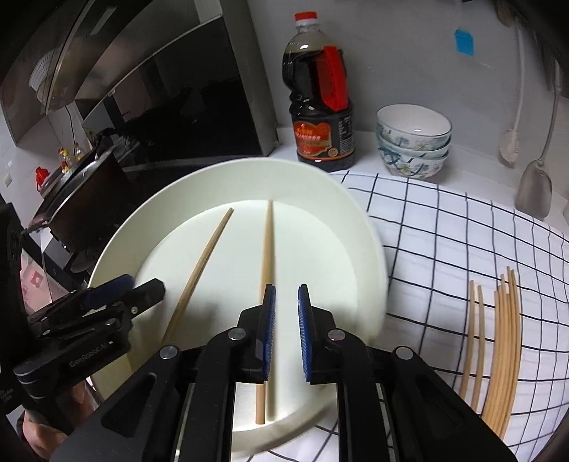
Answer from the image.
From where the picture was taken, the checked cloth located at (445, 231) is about 22.0 cm away.
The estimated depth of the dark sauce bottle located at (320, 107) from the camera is 26.4 cm.
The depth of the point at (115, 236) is 20.9 cm.
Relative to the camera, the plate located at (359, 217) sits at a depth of 15.9 cm.
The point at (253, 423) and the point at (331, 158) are 34.2 cm apart.
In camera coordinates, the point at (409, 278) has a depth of 19.7 cm.
